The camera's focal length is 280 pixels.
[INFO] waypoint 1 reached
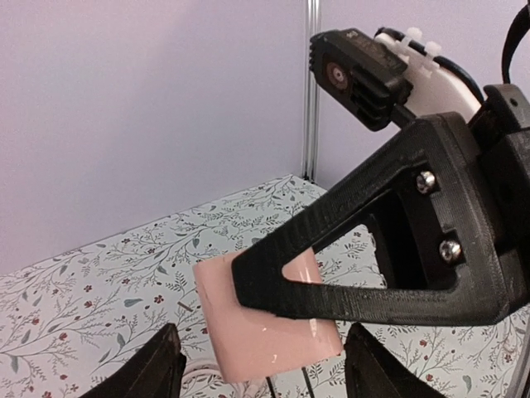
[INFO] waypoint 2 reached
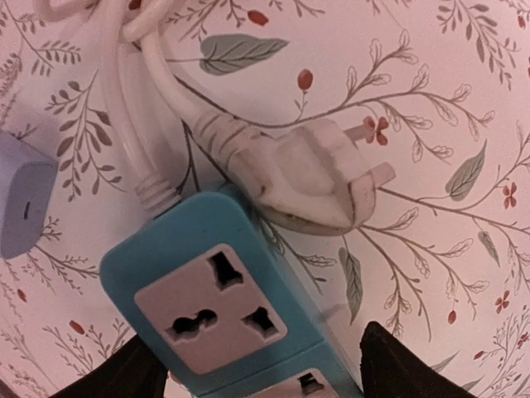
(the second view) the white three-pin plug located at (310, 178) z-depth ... 8.0 centimeters
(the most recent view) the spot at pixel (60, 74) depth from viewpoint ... 9.2 centimeters
